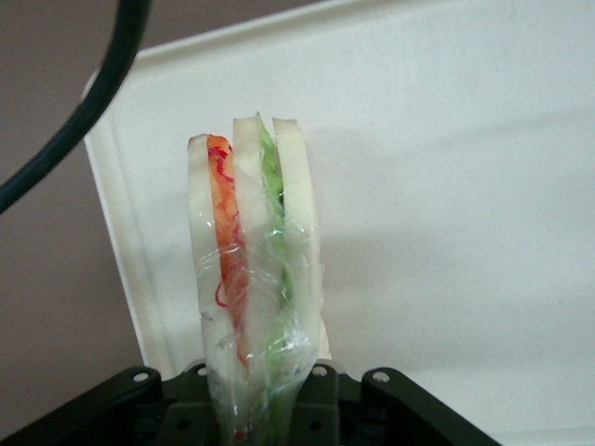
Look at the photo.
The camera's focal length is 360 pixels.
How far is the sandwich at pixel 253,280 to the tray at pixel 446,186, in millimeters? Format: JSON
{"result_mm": 123}

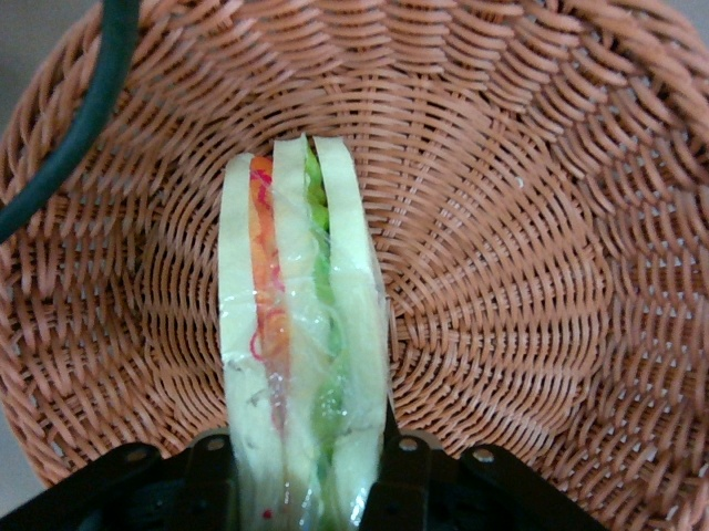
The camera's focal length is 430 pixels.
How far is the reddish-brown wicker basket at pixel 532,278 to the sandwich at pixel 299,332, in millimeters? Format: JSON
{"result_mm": 111}

